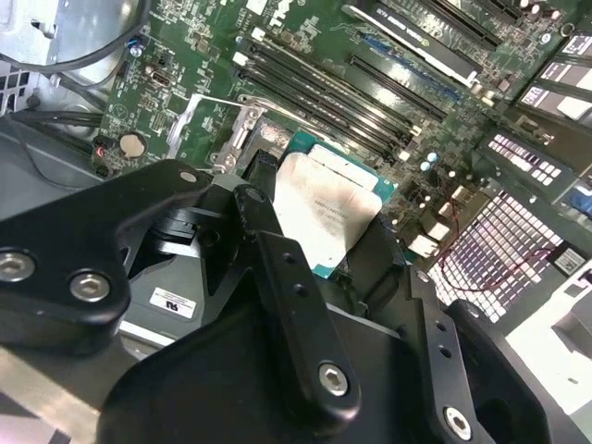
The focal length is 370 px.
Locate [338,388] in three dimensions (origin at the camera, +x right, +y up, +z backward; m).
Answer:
(0.008, -0.029, -0.063)

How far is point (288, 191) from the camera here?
14.3cm

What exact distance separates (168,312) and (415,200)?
23.1cm

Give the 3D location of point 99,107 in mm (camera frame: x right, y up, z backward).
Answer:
(-167, 95, -310)

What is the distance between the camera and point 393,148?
1.007 ft

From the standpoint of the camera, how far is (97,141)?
0.298 m

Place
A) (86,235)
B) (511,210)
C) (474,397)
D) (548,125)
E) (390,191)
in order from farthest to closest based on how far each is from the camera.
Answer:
(511,210) → (548,125) → (390,191) → (474,397) → (86,235)

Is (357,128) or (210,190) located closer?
(210,190)

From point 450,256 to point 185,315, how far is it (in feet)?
0.725

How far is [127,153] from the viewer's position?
1.023 feet

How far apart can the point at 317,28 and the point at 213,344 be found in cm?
26.4

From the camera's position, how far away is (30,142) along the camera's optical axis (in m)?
0.309

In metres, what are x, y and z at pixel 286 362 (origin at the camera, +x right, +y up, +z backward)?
(-0.002, -0.026, -0.066)

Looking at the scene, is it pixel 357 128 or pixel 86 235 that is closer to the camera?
pixel 86 235

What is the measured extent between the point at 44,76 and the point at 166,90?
108 millimetres

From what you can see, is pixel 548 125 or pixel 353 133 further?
pixel 353 133

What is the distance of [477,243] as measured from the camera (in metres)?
0.291

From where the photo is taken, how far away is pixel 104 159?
0.320 m

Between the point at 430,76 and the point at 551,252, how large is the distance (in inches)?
5.30

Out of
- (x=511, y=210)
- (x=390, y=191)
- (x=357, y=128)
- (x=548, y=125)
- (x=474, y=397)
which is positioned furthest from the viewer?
(x=357, y=128)

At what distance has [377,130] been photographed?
1.003 feet

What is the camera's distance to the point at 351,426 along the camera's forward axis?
0.065 m
